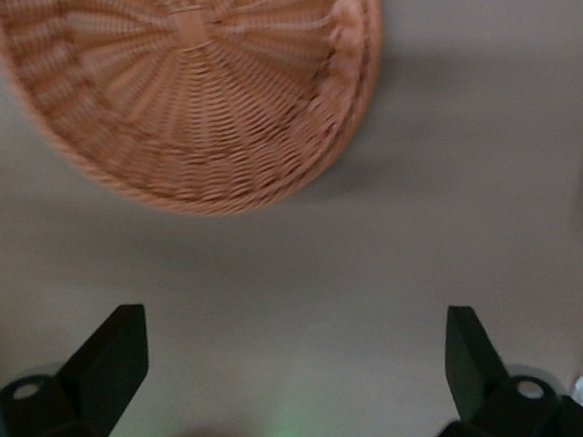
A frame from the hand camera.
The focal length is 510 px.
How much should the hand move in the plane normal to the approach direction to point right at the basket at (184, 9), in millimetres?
left 108 millimetres, up 120 millimetres
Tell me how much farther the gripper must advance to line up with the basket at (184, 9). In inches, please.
roughly 10.3 inches
